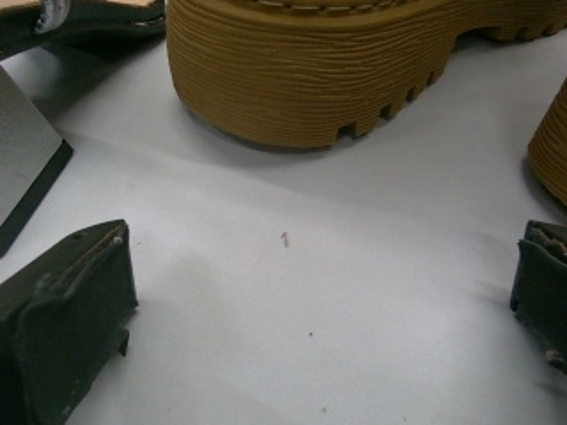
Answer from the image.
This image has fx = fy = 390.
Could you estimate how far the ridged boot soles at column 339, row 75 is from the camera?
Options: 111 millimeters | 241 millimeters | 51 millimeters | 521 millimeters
111 millimeters
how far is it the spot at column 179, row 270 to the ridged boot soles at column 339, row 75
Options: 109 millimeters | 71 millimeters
71 millimeters
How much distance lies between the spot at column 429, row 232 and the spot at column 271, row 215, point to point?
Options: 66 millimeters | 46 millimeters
46 millimeters
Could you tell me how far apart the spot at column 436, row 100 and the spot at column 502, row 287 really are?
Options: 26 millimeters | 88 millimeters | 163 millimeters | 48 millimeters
88 millimeters
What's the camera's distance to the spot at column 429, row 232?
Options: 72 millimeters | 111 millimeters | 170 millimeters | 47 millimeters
111 millimeters
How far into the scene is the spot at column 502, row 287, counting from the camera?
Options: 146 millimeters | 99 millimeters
99 millimeters
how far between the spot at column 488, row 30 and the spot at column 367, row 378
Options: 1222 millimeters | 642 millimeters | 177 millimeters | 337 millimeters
177 millimeters
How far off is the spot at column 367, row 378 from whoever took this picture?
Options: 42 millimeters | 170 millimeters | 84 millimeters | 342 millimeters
84 millimeters
